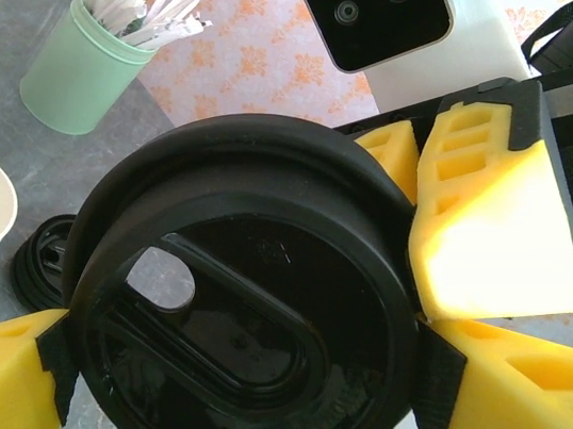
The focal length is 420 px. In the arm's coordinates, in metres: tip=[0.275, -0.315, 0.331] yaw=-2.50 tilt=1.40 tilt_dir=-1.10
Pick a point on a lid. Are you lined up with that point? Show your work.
Lid: pixel (254, 237)
Where the gripper would land if lowered straight down: (243, 329)
Offset right in the picture ≈ -0.018 m, after correcting for the viewing angle (in raw pixels, the point is right of the landing spot)
Offset up in the picture ≈ 0.003 m
Picture right, in the arm's axes = (cos(yaw), sin(yaw)) = (cos(-2.50), sin(-2.50)) = (-0.801, -0.598)
Picture up, in the arm's axes = (-sin(yaw), cos(yaw)) = (0.598, -0.801)
Move = offset right × picture right + offset up × picture up = -0.018 × (-0.801, -0.598) + 0.003 × (0.598, -0.801) = (0.016, 0.008) m
Target = tip + move = (0.275, -0.315) + (0.016, 0.008) = (0.291, -0.307) m
Length of the move = √(0.016² + 0.008²) = 0.018 m
Lined up (within 0.02 m)? 0.018 < 0.02, so yes
